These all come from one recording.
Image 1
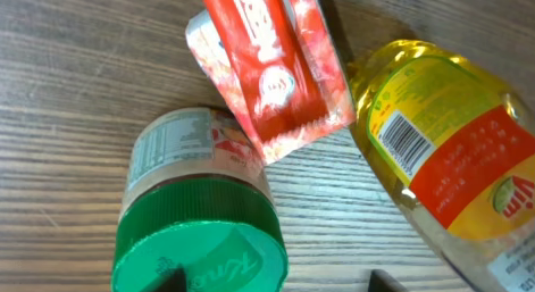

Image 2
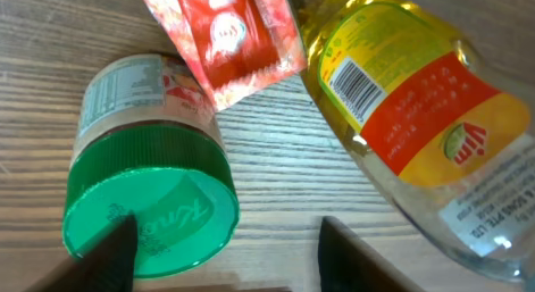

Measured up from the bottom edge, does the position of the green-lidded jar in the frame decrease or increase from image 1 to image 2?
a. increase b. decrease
a
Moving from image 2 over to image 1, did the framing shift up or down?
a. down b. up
b
